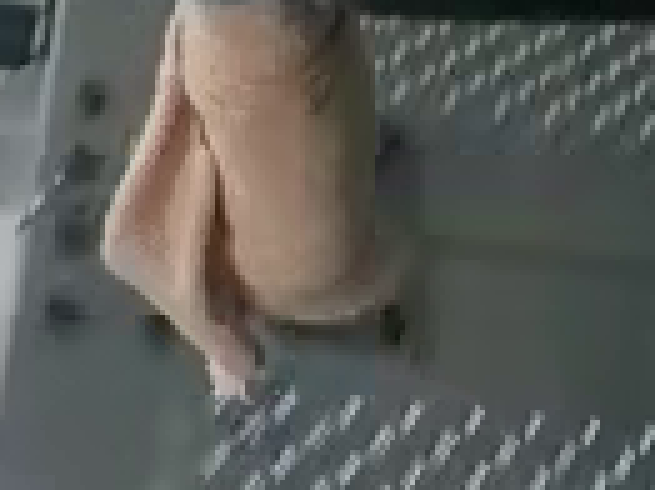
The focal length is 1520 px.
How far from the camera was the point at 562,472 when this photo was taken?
0.48 metres

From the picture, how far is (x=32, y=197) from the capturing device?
0.51 m

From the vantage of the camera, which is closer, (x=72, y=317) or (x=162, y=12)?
(x=72, y=317)

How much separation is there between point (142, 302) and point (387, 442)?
0.09 metres

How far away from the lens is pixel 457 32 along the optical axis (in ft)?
1.95

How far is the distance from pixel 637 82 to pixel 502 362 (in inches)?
6.14

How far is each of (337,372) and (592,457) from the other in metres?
0.09

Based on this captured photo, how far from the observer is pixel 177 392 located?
47.3cm

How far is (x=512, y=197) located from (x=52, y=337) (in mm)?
172

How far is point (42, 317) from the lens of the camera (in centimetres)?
48.1

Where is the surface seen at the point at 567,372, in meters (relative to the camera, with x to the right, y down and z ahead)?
(0.080, 0.043, 0.504)

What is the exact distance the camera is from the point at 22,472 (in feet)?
1.47

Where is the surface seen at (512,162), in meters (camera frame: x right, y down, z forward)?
(0.068, -0.030, 0.558)

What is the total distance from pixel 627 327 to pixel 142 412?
0.17 metres

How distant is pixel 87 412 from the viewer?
464 millimetres

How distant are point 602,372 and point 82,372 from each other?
169 mm

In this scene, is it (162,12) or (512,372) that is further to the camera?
(162,12)

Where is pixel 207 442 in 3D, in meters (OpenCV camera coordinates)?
(-0.035, 0.059, 0.465)

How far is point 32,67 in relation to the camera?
0.56 m

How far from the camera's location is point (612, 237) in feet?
1.79
